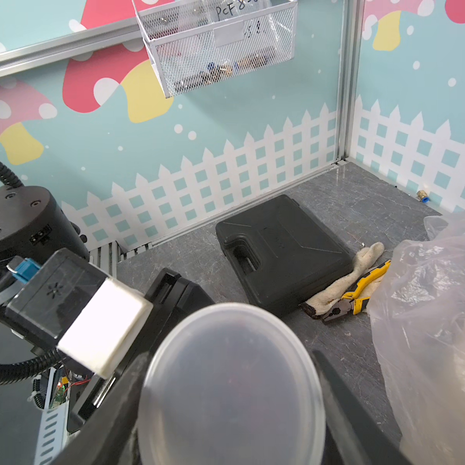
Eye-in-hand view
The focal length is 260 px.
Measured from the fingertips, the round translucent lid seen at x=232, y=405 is 0.015 m away.
